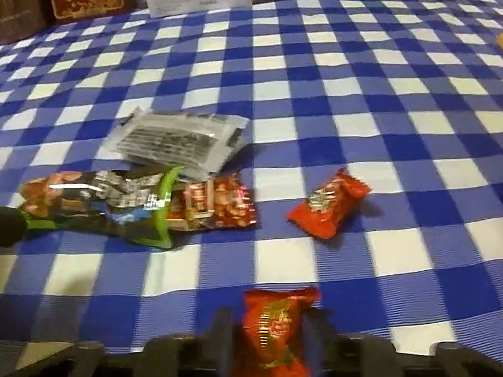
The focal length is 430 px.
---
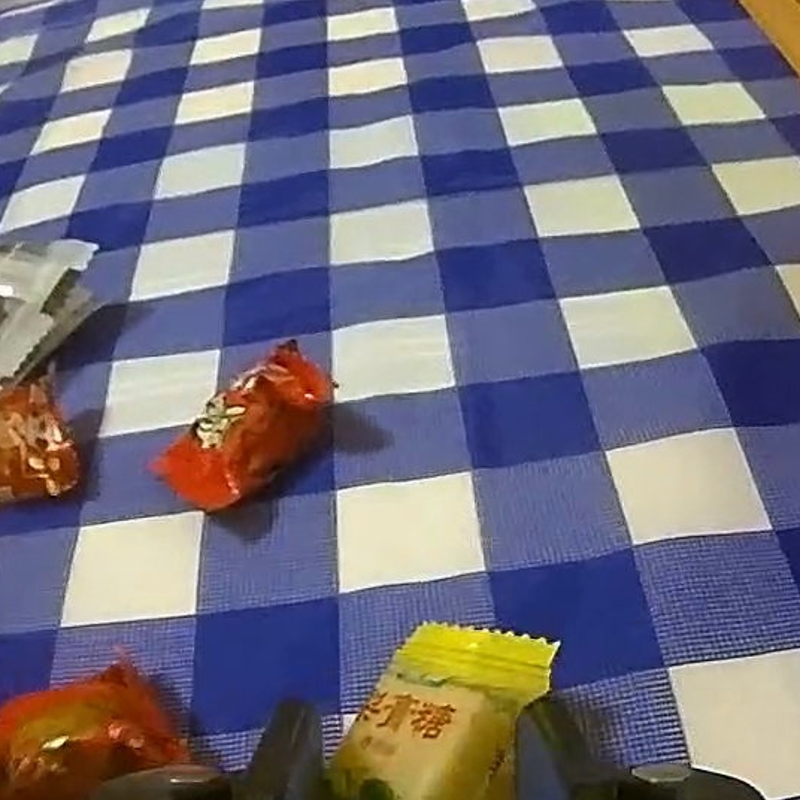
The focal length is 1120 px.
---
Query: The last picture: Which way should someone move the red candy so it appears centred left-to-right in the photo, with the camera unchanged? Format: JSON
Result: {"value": "right"}
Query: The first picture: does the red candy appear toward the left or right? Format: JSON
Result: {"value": "right"}
